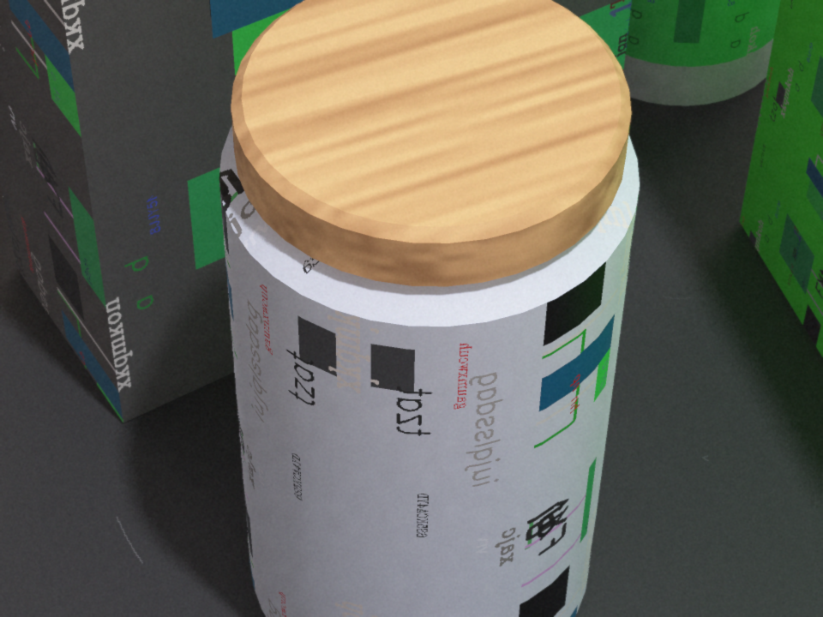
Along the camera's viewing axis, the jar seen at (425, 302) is 36.7 centimeters out.
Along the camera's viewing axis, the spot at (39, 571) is 48.9 centimeters out.
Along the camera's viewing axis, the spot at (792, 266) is 54.0 centimeters out.
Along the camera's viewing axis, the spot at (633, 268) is 55.6 centimeters out.
